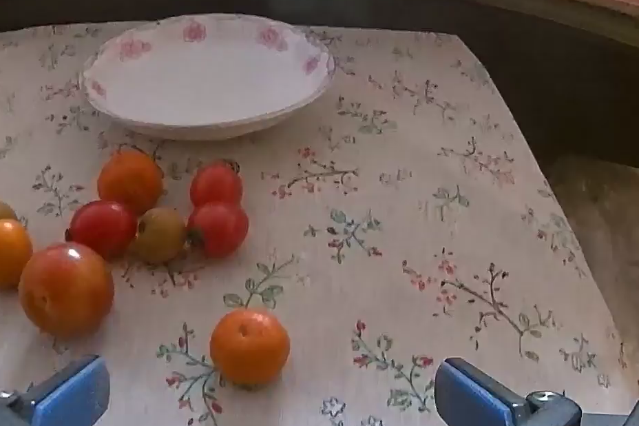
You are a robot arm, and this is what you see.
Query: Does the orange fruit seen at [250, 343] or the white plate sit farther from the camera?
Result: the white plate
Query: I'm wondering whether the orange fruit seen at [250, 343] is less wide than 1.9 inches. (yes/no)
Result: yes
